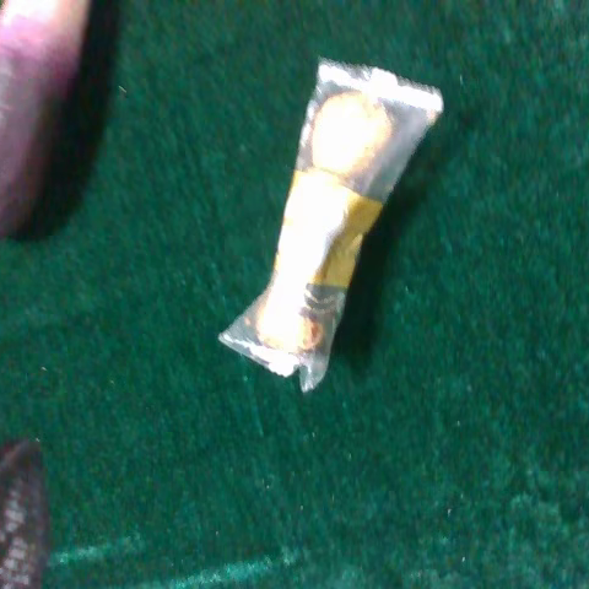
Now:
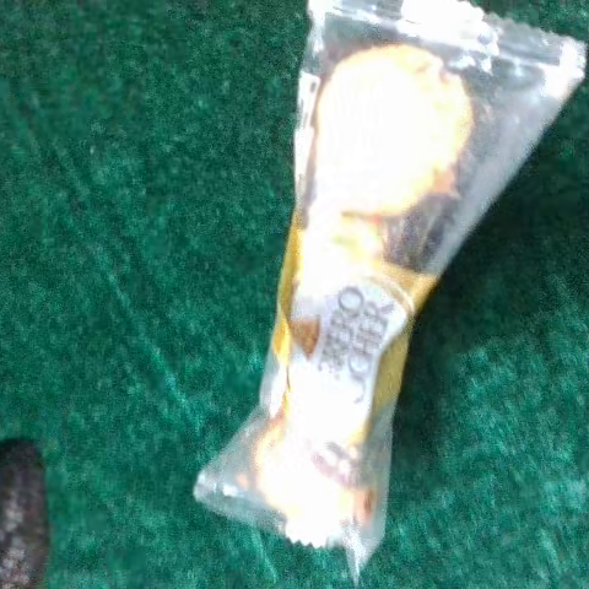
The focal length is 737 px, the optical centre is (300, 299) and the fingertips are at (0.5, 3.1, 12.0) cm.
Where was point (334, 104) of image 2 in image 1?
[323, 117]
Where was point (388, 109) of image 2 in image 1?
[347, 119]
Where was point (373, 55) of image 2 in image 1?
[344, 95]
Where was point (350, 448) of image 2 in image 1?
[306, 289]
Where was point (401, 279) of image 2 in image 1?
[345, 196]
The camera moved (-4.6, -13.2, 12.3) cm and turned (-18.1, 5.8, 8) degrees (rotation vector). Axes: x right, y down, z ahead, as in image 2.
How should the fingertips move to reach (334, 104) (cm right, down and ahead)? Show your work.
Match in image 1: (323, 117)
Lens distortion: small
Without the rotation = (323, 117) rotated by (18.1, -5.8, -8) degrees = (198, -158)
Shift in y = -158 − 104 = -262 px
Pixels from centre = -158 − 299 = -457 px
Depth = (focal length × move down − pixels from centre × move ahead) ÷ shift = (737 × (-13.2) − (-457) × 12.3) ÷ (-262) = (-9728.4 − (-5621.1)) ÷ (-262) = -4107.3 ÷ (-262) = 15.7 cm
Right of the camera = (x − centre x) × depth ÷ focal length = (334 − 300) × 15.7 ÷ 737 = 0.7 cm
Down from the camera = (y − centre y) × depth ÷ focal length = (104 − 299) × 15.7 ÷ 737 = -4.2 cm
Offset = (right, down, depth) − fingertips = (0.7, -4.2, 15.7) − (0.5, 3.1, 12.0) = (0.2, -7.3, 3.7) cm
Between the fingers? no
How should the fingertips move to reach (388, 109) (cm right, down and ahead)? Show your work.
Match in image 1: (347, 119)
Lens distortion: small
Without the rotation = (347, 119) rotated by (18.1, -5.8, -8) degrees = (226, -158)
Shift in y = -158 − 109 = -267 px
Pixels from centre = -158 − 299 = -457 px
Depth = (focal length × move down − pixels from centre × move ahead) ÷ shift = (737 × (-13.2) − (-457) × 12.3) ÷ (-267) = (-9728.4 − (-5621.1)) ÷ (-267) = -4107.3 ÷ (-267) = 15.4 cm
Right of the camera = (x − centre x) × depth ÷ focal length = (388 − 300) × 15.4 ÷ 737 = 1.8 cm
Down from the camera = (y − centre y) × depth ÷ focal length = (109 − 299) × 15.4 ÷ 737 = -4.0 cm
Offset = (right, down, depth) − fingertips = (1.8, -4.0, 15.4) − (0.5, 3.1, 12.0) = (1.3, -7.1, 3.4) cm
Between the fingers? no
